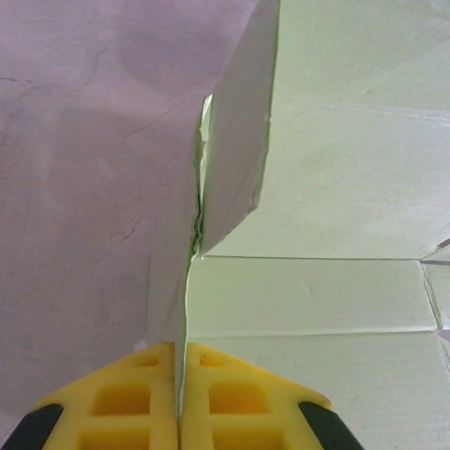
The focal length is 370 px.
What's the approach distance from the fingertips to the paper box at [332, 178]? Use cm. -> Approx. 5.6 cm.
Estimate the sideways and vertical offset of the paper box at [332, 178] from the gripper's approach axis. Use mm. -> You'd move 55 mm to the right and 30 mm up.
